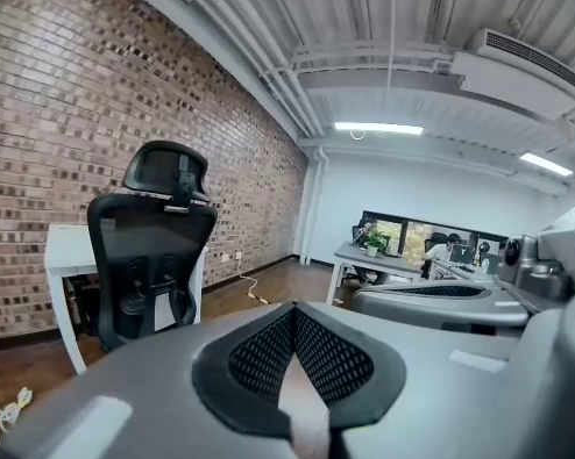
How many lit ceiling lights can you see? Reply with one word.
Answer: Two
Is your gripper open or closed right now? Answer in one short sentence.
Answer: The black fingers look closed, meeting at their tips.
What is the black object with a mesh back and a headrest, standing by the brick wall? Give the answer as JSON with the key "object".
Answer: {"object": "office chair"}
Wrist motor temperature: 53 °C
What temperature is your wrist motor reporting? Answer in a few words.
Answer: 53 °C
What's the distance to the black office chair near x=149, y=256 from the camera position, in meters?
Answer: Roughly 0.56 m.
